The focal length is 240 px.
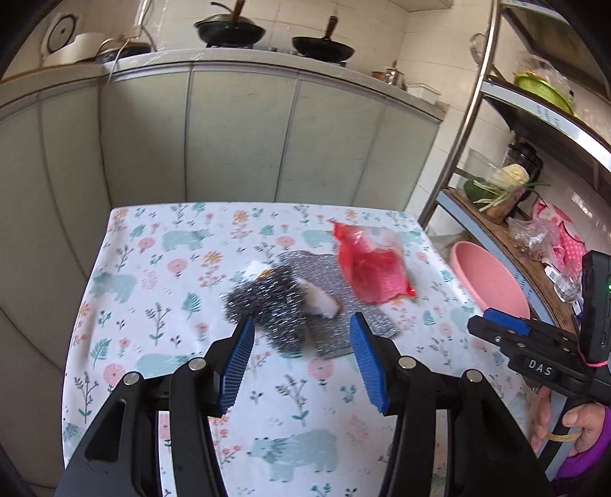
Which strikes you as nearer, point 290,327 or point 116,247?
point 290,327

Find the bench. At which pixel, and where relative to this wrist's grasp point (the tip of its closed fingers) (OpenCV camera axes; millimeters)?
[152,298], offset (-147, 2, 63)

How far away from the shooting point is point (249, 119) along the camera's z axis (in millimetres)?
746

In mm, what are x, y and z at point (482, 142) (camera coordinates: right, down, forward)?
(796, -522, 724)

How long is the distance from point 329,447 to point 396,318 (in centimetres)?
15.8

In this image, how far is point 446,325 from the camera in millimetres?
251

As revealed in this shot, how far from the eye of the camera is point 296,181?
0.992 metres

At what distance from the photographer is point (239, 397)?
0.152 metres

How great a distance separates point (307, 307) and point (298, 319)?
3.1 cm

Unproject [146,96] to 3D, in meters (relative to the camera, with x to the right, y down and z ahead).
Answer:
(-0.555, -0.580, 0.539)

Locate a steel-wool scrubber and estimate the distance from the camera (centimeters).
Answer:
(267, 306), 18.0 centimeters

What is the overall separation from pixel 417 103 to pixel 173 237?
1.125m

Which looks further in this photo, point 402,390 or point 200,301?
point 200,301

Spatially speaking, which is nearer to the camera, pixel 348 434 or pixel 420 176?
pixel 348 434

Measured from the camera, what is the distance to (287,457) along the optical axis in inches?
4.84

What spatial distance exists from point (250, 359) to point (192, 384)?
0.122 metres

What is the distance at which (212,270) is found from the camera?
23.8 cm

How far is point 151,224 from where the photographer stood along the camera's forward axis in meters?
0.262

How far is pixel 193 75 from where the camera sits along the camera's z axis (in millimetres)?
556
